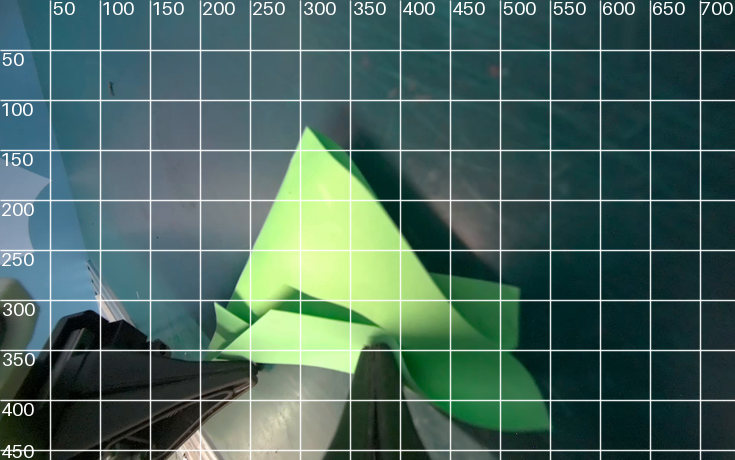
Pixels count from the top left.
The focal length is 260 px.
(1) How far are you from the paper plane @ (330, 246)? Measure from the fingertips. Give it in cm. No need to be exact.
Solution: 4
